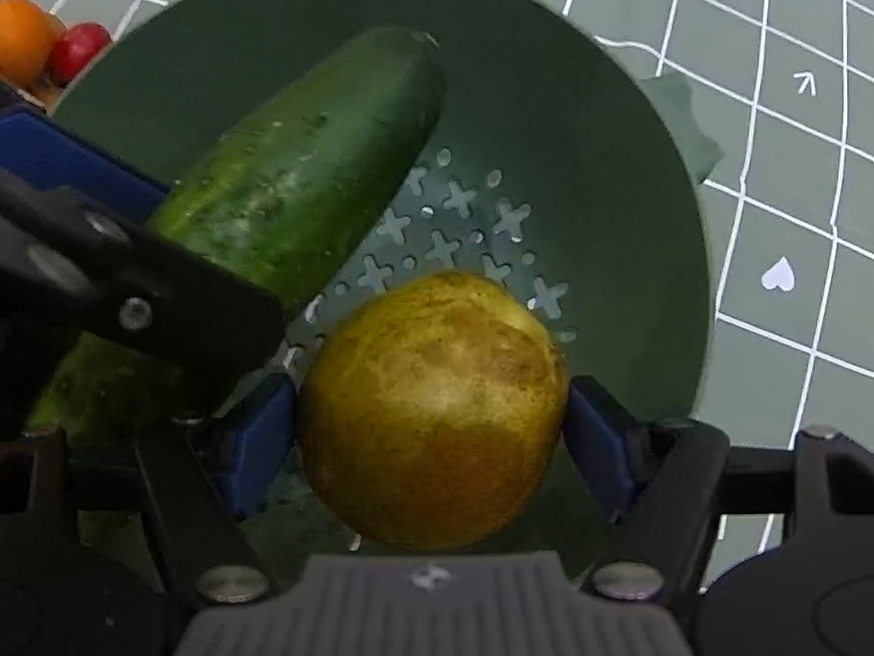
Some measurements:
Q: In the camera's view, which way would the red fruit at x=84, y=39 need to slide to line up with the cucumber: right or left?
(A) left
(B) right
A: (B) right
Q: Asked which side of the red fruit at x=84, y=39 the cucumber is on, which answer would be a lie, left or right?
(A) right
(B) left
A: (B) left
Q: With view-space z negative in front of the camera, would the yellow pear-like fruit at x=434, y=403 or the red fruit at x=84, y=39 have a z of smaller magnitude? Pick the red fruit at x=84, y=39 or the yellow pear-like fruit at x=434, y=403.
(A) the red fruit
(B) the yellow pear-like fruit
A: (B) the yellow pear-like fruit
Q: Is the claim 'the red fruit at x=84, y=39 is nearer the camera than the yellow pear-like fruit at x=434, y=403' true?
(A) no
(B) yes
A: (A) no
